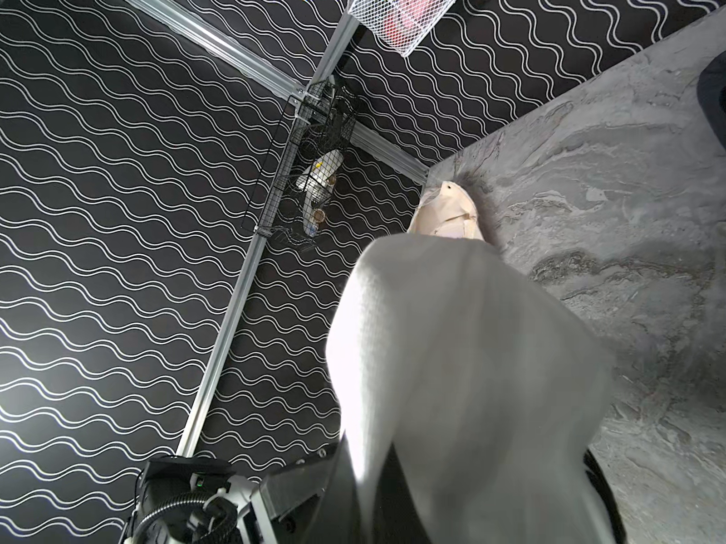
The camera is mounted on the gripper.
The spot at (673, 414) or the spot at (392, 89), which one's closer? the spot at (673, 414)
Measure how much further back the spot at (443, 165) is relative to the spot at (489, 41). 32 centimeters
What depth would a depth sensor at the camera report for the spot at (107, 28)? 65 centimeters
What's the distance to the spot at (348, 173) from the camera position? 91 centimeters
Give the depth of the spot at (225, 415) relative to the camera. 70 centimeters
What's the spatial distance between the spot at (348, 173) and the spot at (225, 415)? 67 centimeters
